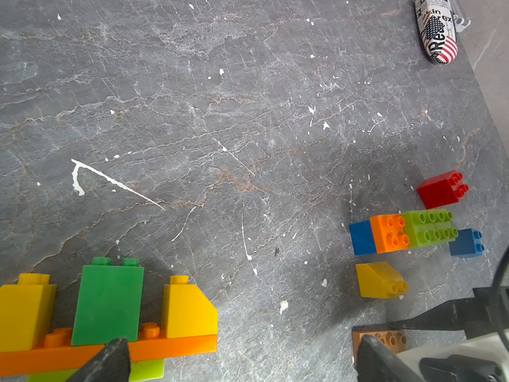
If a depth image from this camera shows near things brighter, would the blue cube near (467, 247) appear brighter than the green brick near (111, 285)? No
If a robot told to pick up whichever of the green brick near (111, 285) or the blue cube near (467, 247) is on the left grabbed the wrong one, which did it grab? The blue cube
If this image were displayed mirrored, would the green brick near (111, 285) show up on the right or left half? Right
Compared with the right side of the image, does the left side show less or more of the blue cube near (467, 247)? Less
